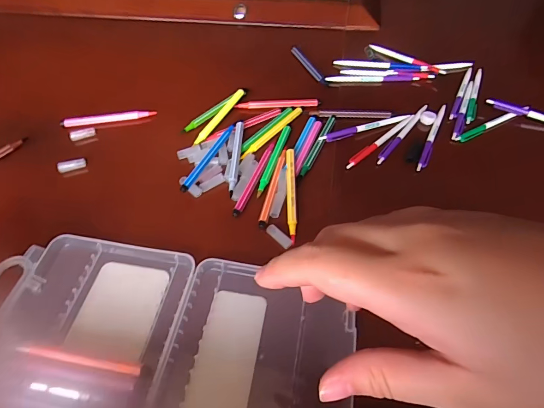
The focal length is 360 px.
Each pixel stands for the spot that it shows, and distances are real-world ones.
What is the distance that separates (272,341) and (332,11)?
58.0 cm

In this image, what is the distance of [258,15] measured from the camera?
2.142ft

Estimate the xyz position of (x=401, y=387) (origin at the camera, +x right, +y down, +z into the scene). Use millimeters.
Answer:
(49, 70, 135)

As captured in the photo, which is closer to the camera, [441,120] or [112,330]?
[112,330]

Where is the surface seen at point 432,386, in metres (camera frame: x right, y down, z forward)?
(0.058, 0.066, 0.129)

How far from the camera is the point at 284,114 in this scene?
19.26 inches

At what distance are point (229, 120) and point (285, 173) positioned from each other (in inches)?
5.15

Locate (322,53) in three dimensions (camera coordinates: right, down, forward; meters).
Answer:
(0.083, -0.250, 0.590)

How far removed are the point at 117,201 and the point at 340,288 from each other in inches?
14.31

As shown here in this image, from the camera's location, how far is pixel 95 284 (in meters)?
0.351

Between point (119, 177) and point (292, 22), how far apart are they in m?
0.431

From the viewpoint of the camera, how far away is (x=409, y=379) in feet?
0.438

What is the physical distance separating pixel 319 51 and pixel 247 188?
0.316 meters

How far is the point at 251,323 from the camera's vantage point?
326 millimetres

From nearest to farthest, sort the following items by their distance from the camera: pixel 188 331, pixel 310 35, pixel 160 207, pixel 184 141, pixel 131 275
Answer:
pixel 188 331
pixel 131 275
pixel 160 207
pixel 184 141
pixel 310 35

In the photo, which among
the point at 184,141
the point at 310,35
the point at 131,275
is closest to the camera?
the point at 131,275

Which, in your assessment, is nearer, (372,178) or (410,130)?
(372,178)

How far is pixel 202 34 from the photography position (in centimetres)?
66.0

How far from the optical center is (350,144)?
45.8 cm

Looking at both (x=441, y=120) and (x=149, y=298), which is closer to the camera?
(x=149, y=298)

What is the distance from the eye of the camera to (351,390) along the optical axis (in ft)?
0.470

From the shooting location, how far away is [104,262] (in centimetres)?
36.4

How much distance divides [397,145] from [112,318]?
0.380 meters
